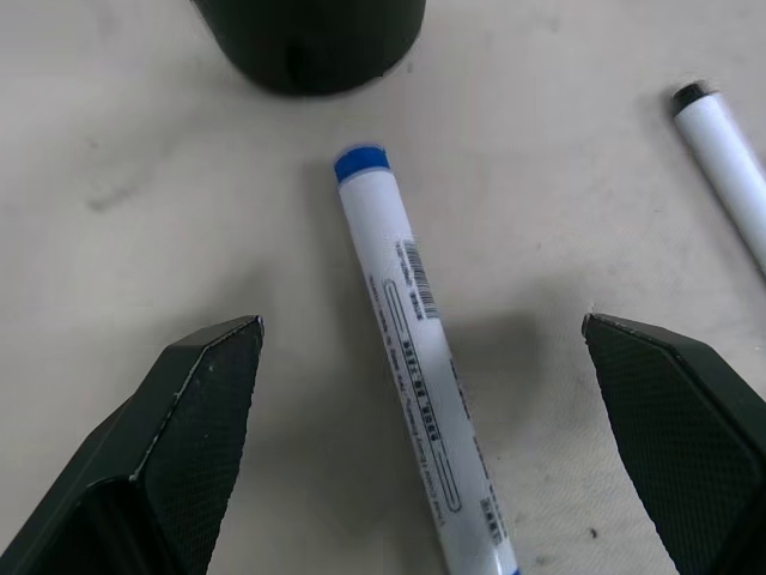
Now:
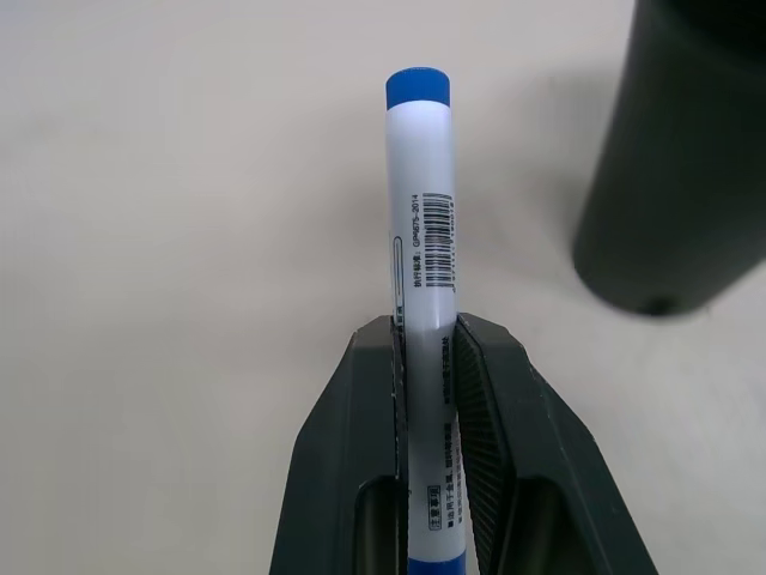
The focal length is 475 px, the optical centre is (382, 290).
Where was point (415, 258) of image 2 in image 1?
moved
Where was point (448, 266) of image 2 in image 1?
moved
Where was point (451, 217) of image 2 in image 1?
moved
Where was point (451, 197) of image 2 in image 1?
moved
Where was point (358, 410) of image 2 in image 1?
on the gripper
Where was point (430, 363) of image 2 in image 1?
moved
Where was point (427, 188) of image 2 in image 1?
moved
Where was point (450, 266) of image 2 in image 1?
moved
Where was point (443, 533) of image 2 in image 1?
moved
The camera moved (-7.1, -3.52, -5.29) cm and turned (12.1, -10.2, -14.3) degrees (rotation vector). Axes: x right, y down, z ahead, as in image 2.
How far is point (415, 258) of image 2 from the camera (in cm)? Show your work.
Same point in image 1: it moved, so can't triangulate
Depth ≈ 9.3 cm
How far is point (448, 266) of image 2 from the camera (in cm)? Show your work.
Same point in image 1: it moved, so can't triangulate
Depth ≈ 9.3 cm
